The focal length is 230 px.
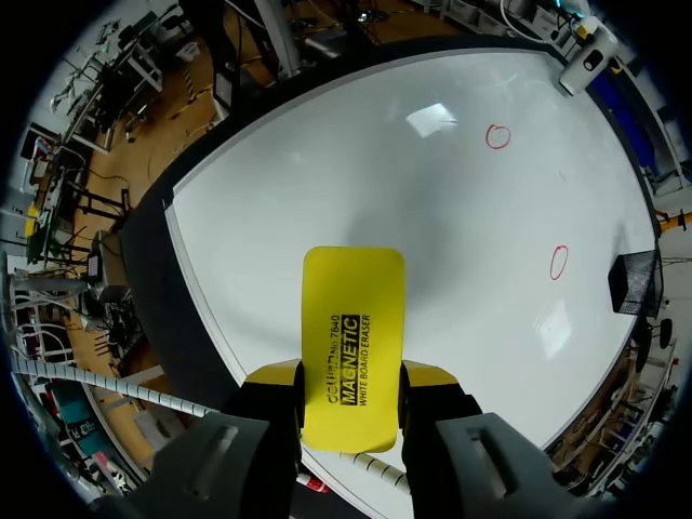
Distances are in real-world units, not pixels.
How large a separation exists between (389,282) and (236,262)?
0.541ft

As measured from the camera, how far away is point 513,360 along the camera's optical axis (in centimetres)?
17.6

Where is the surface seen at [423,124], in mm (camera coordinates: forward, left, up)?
(197, -75, 145)

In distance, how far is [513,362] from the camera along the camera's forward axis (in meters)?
0.175

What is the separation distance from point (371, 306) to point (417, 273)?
10.8 centimetres

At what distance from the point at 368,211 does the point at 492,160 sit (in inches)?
5.88

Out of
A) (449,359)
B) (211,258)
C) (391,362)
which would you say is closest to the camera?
(391,362)

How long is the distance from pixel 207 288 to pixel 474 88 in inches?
15.68

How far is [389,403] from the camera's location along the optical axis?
0.086m

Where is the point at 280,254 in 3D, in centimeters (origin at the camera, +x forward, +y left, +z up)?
(19.7, 6.3, 0.9)

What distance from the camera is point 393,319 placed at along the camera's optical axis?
0.091m

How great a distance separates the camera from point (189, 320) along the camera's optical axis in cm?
20.3

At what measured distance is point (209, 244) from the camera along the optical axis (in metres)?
0.203

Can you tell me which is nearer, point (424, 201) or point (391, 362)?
point (391, 362)

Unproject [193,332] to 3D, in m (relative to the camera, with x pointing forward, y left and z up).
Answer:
(0.202, 0.177, -0.076)

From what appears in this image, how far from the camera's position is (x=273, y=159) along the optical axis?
204 mm

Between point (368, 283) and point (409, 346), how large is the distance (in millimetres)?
119

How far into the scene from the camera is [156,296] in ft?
0.686

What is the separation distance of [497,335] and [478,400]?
0.071 metres

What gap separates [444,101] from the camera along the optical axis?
7.76 inches

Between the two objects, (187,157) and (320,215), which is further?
(187,157)

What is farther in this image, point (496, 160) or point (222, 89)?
point (222, 89)

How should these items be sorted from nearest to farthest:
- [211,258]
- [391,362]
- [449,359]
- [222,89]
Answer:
1. [391,362]
2. [449,359]
3. [211,258]
4. [222,89]
